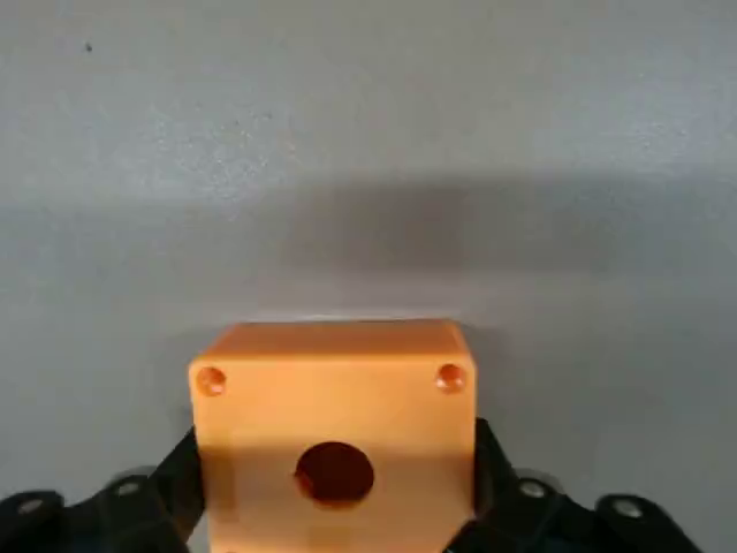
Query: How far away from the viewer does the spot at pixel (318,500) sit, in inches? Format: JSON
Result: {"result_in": 4.9}
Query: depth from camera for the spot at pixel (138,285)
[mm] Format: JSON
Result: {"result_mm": 147}
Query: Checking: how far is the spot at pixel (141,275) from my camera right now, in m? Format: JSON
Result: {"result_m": 0.146}
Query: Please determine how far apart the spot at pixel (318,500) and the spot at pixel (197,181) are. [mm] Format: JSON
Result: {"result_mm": 102}
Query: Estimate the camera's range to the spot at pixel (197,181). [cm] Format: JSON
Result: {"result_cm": 14.0}
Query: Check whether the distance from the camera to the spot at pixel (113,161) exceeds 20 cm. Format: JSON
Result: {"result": false}
